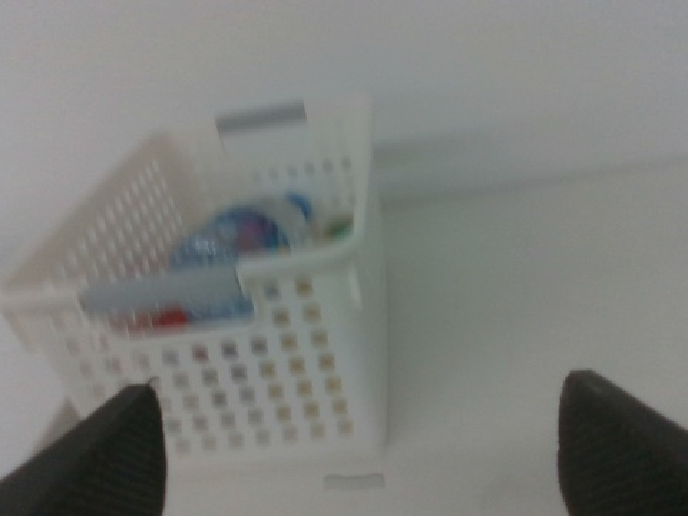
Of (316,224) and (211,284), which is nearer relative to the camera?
(211,284)

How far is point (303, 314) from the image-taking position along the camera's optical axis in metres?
0.29

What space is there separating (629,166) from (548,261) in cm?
17.4

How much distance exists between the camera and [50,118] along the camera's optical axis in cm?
62.2

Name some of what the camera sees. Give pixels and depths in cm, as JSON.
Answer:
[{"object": "dustbin", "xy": [313, 373], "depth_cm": 32.0}]

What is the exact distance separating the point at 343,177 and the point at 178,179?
14.0cm

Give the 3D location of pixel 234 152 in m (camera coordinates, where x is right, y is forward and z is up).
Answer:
(-0.092, 0.546, 0.089)

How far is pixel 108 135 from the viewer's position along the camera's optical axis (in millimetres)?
628

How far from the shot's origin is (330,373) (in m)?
0.32

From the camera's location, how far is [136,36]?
580mm

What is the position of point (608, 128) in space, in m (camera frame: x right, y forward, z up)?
(0.246, 0.609, 0.121)

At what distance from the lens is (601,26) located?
565 mm

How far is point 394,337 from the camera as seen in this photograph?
475 mm

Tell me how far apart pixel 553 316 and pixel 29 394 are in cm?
39.0

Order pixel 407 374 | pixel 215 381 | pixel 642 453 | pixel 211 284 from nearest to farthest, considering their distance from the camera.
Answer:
pixel 642 453, pixel 211 284, pixel 215 381, pixel 407 374

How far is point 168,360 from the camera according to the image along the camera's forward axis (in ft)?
1.03

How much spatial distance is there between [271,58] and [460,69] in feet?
0.56

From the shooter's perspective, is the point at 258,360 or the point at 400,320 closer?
the point at 258,360
